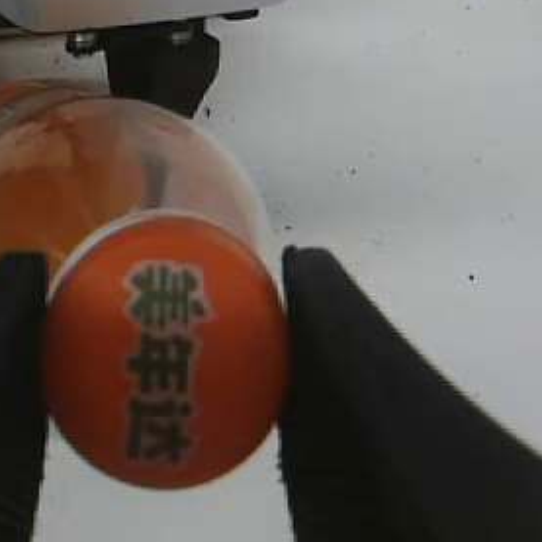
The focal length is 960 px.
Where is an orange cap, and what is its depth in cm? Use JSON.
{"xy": [165, 362], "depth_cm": 10.6}
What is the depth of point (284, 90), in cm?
36.1
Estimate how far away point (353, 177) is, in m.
0.37
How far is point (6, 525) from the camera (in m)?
0.09
